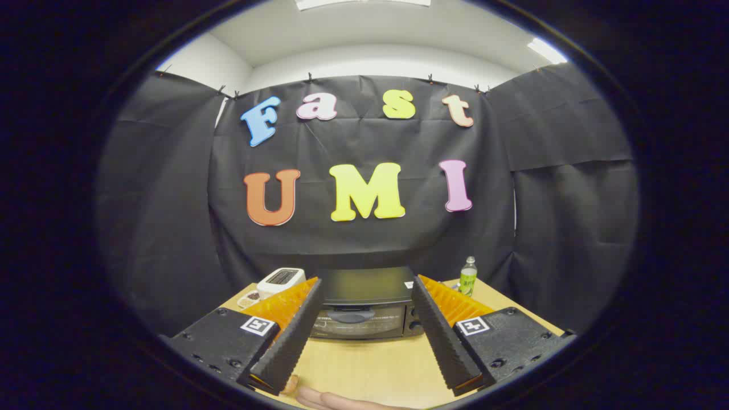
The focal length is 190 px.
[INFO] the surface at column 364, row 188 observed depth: 35.7 in
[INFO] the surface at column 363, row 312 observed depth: 14.5 in
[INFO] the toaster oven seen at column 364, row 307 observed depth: 14.7 in
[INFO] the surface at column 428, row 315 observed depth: 3.8 in
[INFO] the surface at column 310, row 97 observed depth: 35.7 in
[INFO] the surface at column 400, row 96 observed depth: 37.8 in
